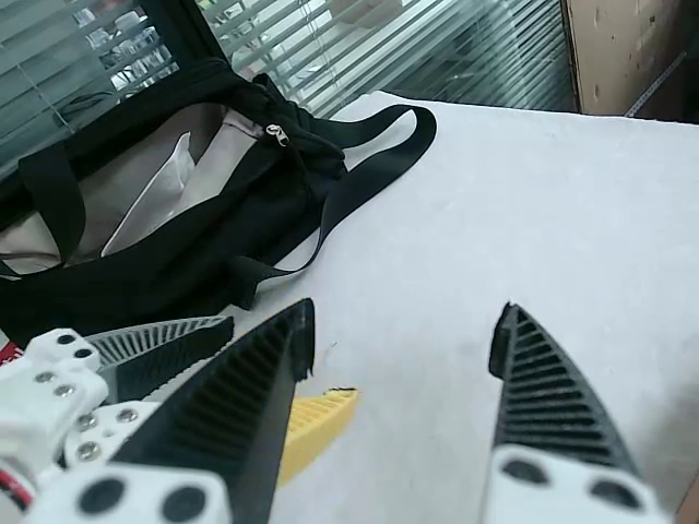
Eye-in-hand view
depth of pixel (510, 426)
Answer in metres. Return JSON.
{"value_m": 0.090}
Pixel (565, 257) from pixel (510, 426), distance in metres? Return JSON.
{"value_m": 0.332}
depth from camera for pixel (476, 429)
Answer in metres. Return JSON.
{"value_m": 0.318}
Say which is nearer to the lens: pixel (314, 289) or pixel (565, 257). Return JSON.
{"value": "pixel (565, 257)"}
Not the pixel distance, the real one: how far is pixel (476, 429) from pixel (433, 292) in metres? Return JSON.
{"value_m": 0.132}
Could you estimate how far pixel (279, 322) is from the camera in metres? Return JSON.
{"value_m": 0.123}
